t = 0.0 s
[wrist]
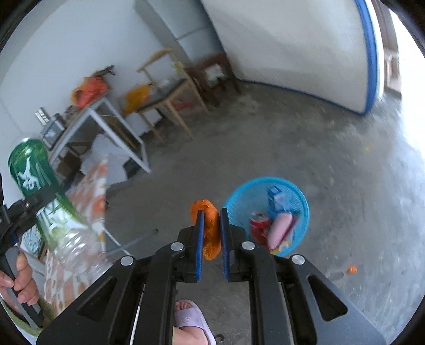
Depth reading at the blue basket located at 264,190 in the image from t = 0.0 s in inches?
20.0 inches from the camera.
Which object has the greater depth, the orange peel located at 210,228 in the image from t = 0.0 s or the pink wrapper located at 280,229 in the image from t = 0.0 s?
The pink wrapper sits farther back.
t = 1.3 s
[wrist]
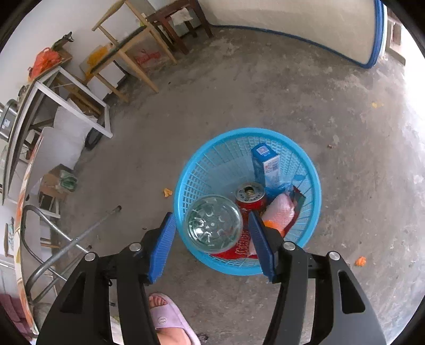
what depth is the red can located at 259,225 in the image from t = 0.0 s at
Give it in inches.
Depth: 17.7 inches.
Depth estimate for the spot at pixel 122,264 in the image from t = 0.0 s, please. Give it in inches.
Close to 2.5 inches.
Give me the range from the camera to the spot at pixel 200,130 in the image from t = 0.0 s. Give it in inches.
51.0 inches.
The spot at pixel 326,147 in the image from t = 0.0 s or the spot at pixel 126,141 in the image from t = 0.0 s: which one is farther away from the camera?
The spot at pixel 126,141 in the image from t = 0.0 s is farther.
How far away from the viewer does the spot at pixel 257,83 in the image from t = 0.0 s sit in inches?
The spot at pixel 257,83 in the image from t = 0.0 s sits about 55.5 inches away.
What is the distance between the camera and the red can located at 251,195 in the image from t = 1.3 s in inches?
Around 12.0 inches.
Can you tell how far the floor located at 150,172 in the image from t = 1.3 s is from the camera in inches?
26.4 inches, roughly.
